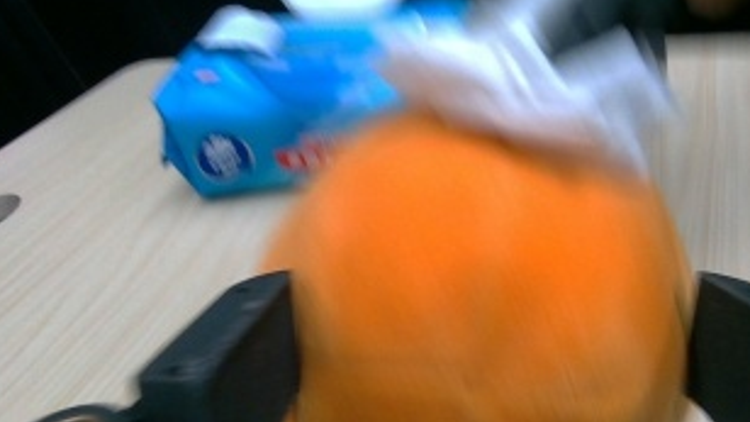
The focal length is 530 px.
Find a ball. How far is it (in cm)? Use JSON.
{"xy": [478, 340], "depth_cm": 7.8}
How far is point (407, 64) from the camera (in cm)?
9.5
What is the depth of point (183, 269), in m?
0.290
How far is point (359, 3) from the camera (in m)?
0.362
